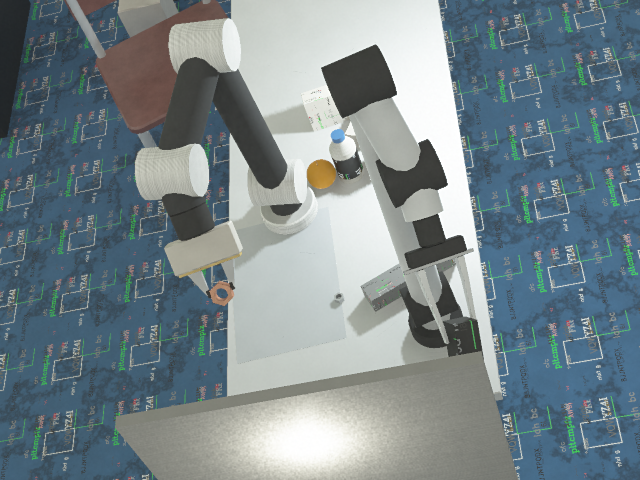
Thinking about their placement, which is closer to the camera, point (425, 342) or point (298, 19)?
point (425, 342)

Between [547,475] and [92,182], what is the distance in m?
1.933

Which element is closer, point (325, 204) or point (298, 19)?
point (325, 204)

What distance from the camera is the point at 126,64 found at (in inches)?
144.50

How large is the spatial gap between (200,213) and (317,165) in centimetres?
52.7

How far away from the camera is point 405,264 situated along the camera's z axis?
6.821 ft

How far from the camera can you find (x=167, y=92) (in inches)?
139.25

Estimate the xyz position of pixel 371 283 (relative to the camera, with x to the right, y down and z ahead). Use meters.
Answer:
(0.104, 0.088, 2.355)

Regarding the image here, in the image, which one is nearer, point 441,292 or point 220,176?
point 441,292

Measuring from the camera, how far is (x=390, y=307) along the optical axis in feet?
7.726

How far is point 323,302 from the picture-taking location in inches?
94.74

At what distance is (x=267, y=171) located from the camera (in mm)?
2406

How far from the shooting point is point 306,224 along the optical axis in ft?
8.316

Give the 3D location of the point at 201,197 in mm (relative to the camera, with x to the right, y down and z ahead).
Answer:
(-214, -77, 2101)

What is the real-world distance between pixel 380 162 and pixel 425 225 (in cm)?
12.0

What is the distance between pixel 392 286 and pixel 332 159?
1.191 feet

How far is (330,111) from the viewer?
2676 mm
